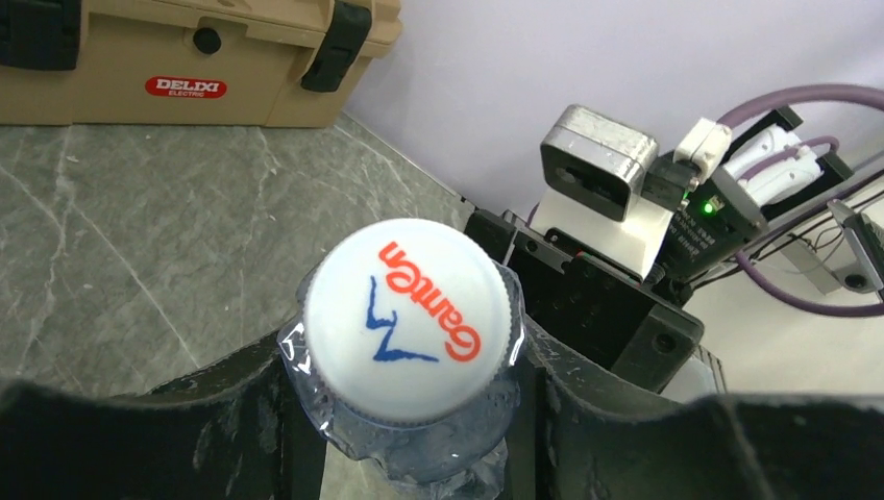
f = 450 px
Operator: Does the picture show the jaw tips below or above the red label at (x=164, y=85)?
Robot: Below
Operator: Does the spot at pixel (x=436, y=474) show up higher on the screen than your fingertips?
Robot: No
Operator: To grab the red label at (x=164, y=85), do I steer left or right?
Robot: Left
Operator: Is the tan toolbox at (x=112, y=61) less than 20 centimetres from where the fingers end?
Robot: No
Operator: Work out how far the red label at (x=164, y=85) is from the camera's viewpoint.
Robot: 44.6 centimetres
